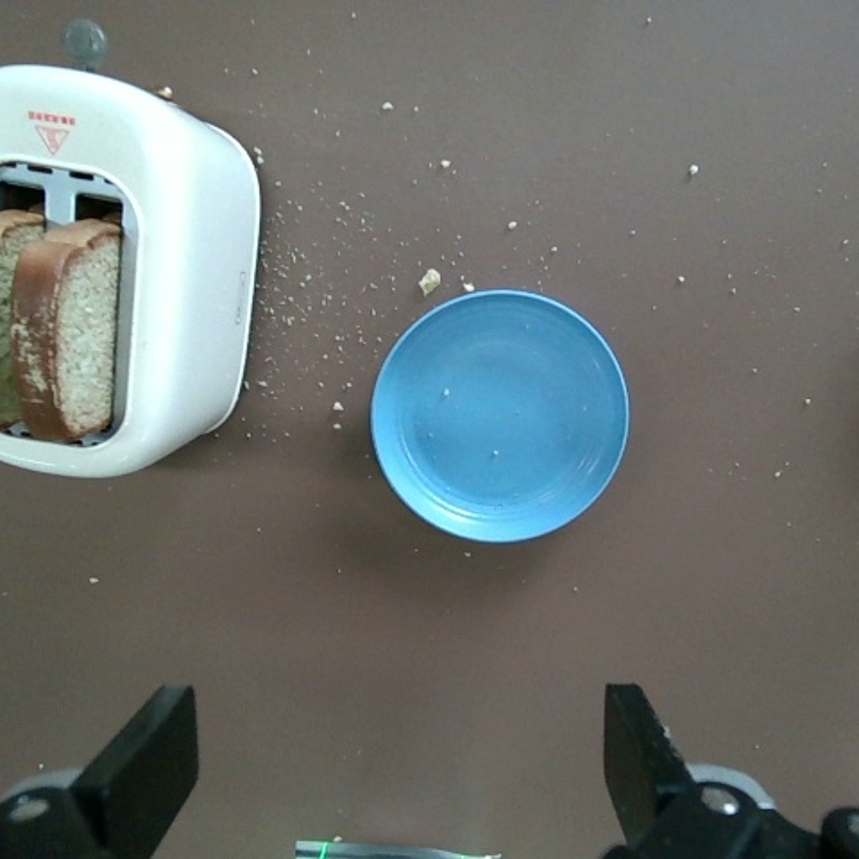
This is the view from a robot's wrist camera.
Q: To keep the toaster in the shot while discarding one half, right or left, which half goes?
A: right
Q: To shove the toaster toward the middle of the image, which side of it do you press on, left or right?
A: left
